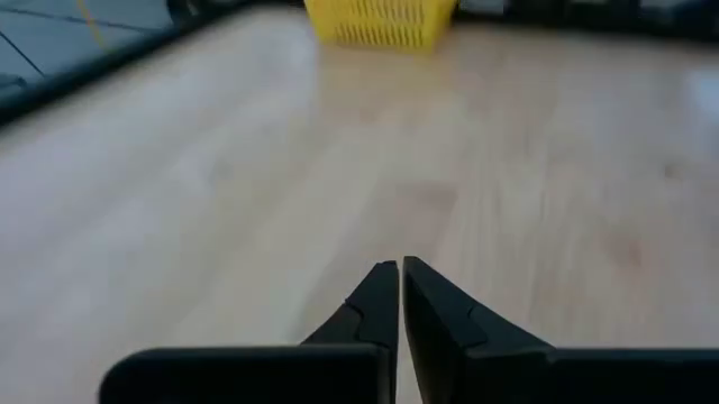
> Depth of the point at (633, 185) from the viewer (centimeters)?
Approx. 21.6 centimeters.
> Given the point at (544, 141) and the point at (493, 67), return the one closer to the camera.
The point at (544, 141).
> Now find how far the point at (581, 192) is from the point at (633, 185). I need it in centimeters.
Approx. 3.3 centimeters.
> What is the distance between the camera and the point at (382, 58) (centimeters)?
Approx. 36.6 centimeters.
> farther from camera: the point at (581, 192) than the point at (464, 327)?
Yes.
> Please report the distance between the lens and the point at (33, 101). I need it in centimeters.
Approx. 30.7 centimeters.
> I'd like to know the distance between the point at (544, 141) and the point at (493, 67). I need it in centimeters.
Approx. 12.4 centimeters.
